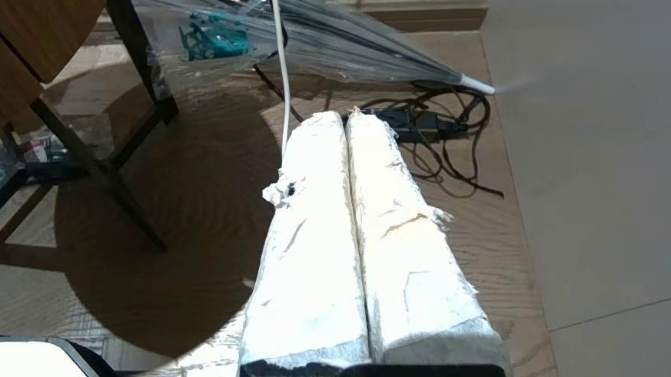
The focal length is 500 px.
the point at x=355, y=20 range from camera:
76.1 centimeters
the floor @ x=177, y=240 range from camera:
74.9 centimeters
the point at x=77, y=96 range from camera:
81.3 centimeters
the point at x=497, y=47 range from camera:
79.0 centimeters
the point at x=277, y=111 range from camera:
81.5 centimeters
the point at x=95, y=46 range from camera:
84.3 centimeters
